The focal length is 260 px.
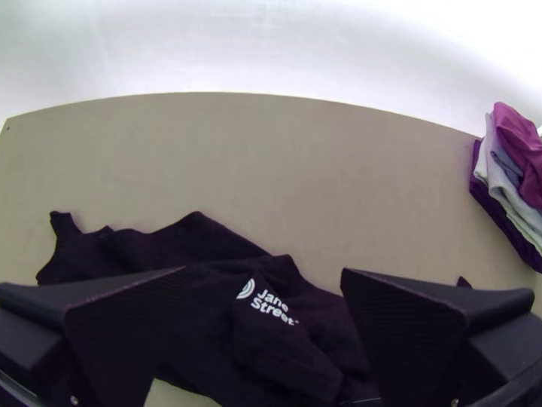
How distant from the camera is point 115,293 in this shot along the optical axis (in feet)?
0.180

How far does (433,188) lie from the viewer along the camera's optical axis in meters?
0.352

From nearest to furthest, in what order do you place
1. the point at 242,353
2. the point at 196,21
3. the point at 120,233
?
the point at 242,353
the point at 120,233
the point at 196,21

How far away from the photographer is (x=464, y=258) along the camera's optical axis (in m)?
0.321

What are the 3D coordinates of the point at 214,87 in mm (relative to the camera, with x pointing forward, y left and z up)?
(377, 88, 185)

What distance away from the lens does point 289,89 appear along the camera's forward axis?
39.8 cm

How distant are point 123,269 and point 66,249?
0.083 meters

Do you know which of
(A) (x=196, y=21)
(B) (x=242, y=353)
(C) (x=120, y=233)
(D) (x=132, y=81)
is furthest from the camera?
(D) (x=132, y=81)

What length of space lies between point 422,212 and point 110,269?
1.332ft

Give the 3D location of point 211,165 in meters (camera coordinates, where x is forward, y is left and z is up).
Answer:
(0.300, 0.070, 0.045)

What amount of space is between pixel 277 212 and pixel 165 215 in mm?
125

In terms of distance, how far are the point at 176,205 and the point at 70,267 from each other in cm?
14.8

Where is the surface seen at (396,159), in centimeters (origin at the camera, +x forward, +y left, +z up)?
(35.7, -18.9, 6.7)

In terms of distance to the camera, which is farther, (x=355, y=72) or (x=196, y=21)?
(x=355, y=72)

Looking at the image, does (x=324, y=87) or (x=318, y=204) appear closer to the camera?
(x=318, y=204)

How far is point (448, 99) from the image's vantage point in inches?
16.47

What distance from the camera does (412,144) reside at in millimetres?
377

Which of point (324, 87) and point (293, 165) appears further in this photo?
point (324, 87)

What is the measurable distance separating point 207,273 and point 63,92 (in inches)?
16.16

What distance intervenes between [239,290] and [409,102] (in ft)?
1.487

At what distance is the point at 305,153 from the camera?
1.078 ft

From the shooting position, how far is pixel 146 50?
11.87 inches

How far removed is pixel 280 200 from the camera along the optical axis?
299 millimetres
